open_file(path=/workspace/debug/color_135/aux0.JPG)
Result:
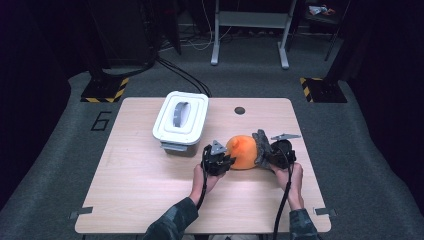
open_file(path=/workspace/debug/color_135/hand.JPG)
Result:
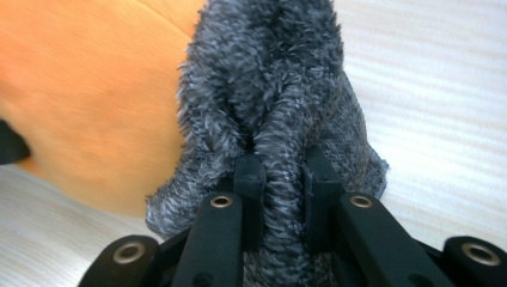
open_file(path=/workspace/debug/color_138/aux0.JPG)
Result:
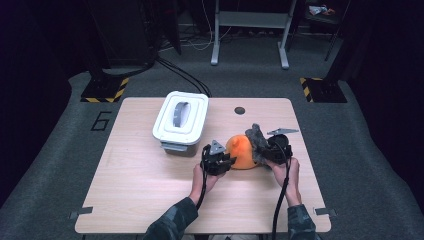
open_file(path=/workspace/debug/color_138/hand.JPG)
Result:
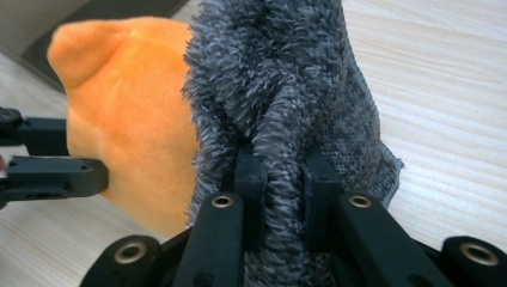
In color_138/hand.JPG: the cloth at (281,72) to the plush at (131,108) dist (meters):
0.073
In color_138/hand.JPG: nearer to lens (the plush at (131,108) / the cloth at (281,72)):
cloth
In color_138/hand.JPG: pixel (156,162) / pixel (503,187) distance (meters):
0.228
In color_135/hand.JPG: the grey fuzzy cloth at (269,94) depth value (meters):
0.084
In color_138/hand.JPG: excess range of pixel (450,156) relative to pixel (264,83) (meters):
0.111
